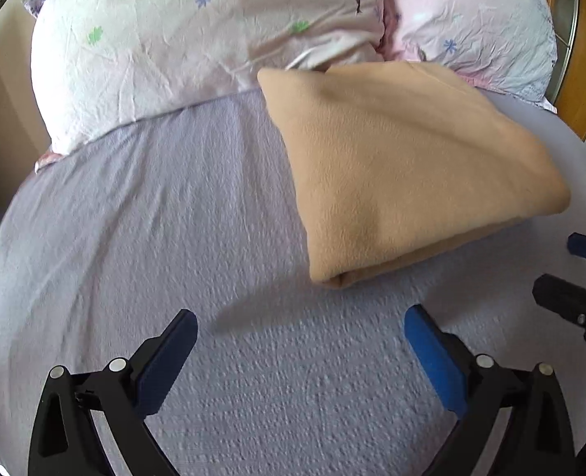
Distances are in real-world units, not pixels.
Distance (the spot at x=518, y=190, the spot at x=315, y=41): 10.1 inches
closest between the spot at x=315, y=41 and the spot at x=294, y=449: The spot at x=294, y=449
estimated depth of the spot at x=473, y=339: 3.9 inches
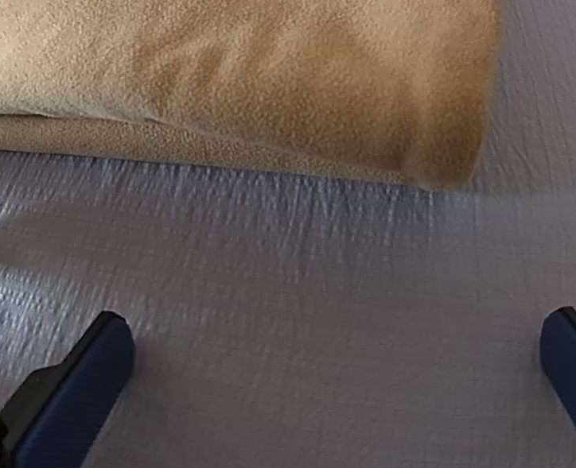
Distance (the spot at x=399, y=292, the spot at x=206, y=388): 2.0 inches
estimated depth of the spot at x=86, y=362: 3.6 inches
